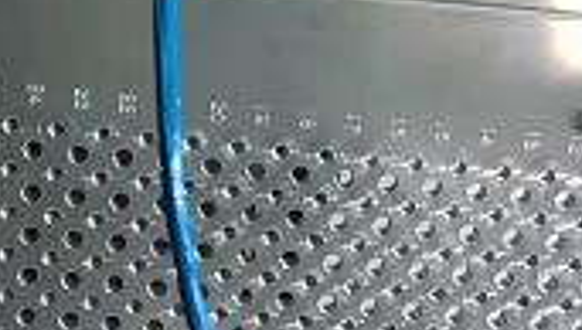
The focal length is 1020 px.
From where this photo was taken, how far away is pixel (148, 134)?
45.8 cm
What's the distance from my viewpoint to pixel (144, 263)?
46.9 cm
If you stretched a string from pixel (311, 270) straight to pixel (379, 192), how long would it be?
4.8 cm
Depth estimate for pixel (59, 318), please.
47.0 cm
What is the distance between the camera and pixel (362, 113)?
45.8 cm
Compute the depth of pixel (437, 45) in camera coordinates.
45.3 cm
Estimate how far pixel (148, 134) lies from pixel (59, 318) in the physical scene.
9.7 cm
